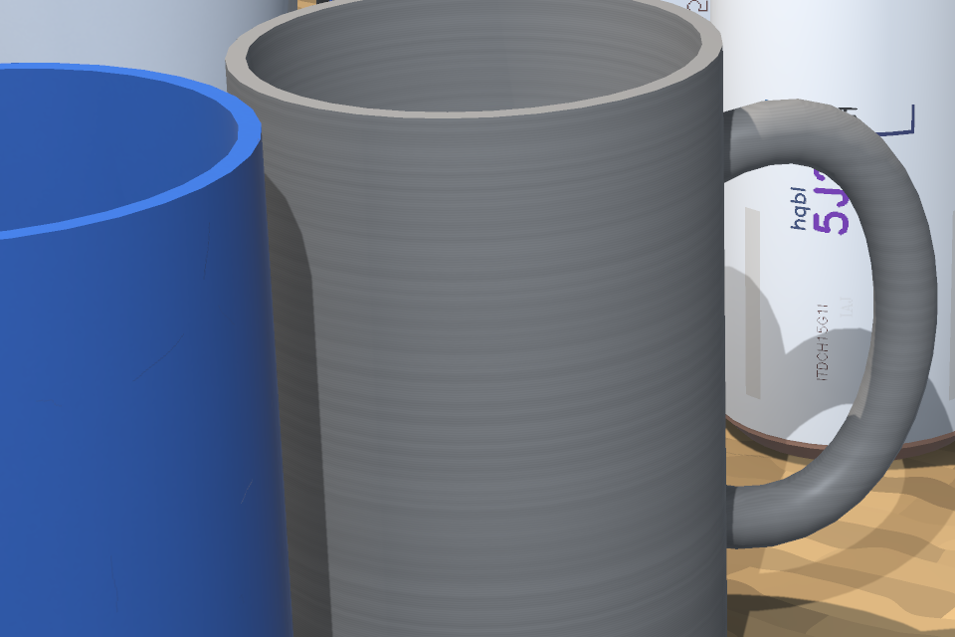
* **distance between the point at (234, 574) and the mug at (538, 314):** 6.1 centimetres.
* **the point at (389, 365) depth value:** 43.0 centimetres.
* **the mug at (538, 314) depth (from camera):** 42.5 centimetres.
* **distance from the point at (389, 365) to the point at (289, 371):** 1.9 centimetres.
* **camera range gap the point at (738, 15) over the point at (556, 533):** 10.8 centimetres.
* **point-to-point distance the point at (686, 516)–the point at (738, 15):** 12.7 centimetres.
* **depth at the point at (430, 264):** 42.2 centimetres.
